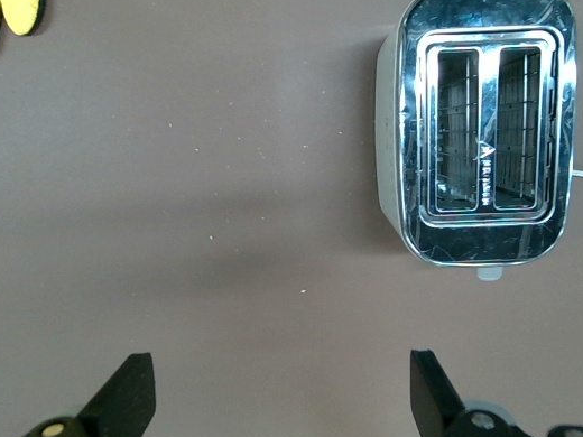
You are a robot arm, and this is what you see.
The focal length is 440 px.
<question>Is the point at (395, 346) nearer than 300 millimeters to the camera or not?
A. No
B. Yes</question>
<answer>A. No</answer>
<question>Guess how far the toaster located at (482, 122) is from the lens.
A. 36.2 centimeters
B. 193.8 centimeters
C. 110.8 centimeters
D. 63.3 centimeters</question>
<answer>A. 36.2 centimeters</answer>
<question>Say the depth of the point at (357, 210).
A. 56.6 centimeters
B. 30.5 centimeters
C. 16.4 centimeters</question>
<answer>A. 56.6 centimeters</answer>
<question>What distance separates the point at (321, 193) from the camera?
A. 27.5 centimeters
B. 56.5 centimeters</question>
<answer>B. 56.5 centimeters</answer>
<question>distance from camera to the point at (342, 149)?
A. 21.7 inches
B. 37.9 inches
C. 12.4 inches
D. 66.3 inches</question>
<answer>A. 21.7 inches</answer>
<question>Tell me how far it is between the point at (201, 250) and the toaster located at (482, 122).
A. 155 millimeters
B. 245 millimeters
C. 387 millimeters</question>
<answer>C. 387 millimeters</answer>
